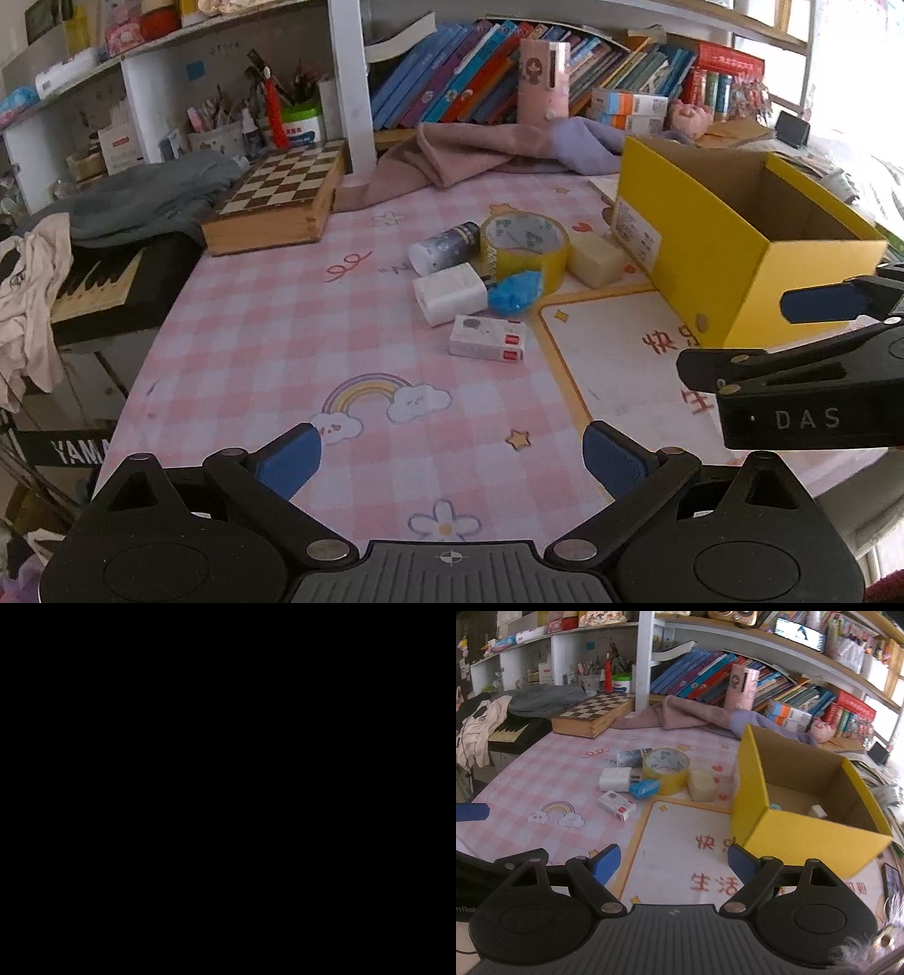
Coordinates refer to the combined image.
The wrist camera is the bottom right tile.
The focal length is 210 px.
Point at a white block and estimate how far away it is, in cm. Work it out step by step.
Position in the image: (615, 779)
Edge pixels: (599, 778), (640, 780)
Span in the image = sqrt((640 - 599)^2 + (780 - 778)^2) = 41 px
True span ≈ 7.1 cm
Distance from the camera = focal length * true span / span in the image = 210 * 7.1 / 41 = 36.4 cm
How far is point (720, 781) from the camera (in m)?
0.41
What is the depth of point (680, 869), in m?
0.26
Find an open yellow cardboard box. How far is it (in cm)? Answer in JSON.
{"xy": [801, 832], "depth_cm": 19.8}
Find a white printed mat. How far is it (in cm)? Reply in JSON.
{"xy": [680, 849], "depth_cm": 28.4}
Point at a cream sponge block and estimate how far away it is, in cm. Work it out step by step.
Position in the image: (702, 786)
Edge pixels: (687, 785), (716, 785)
Span in the image = 716 - 687 = 29 px
True span ≈ 4.9 cm
Distance from the camera = focal length * true span / span in the image = 210 * 4.9 / 29 = 35.5 cm
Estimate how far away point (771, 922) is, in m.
0.05
